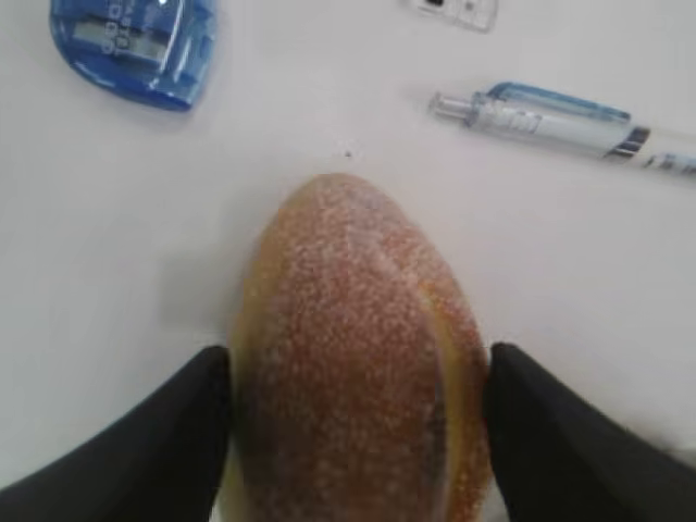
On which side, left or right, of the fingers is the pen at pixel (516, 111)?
right
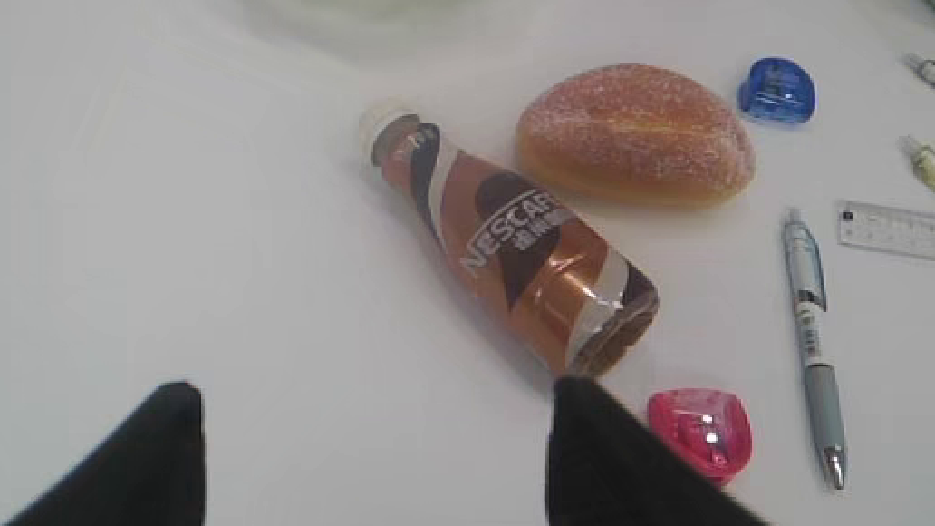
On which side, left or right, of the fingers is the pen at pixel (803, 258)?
right
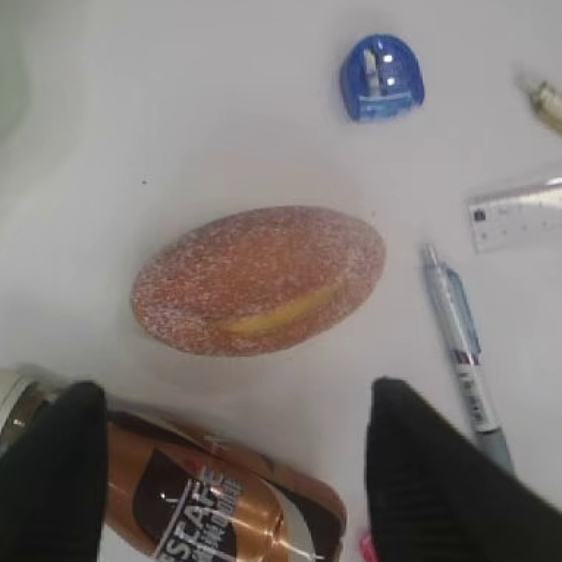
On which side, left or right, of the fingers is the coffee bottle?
left
